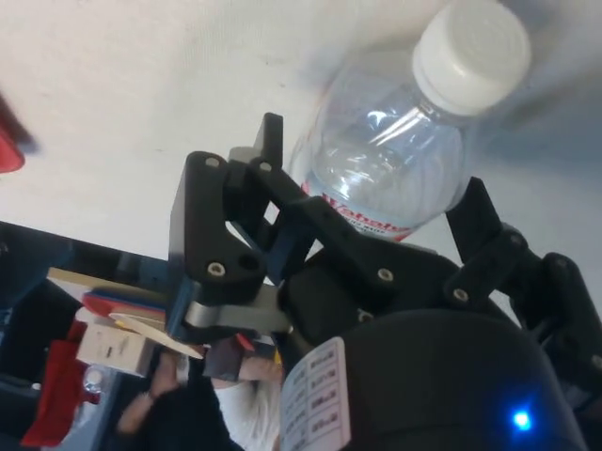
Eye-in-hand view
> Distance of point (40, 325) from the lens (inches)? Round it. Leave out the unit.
90
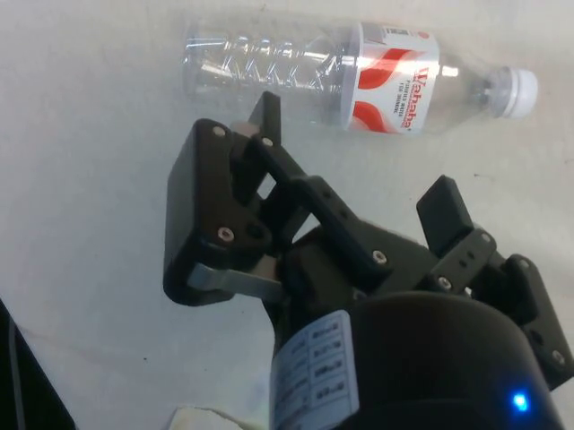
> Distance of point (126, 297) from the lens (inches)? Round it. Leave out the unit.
21
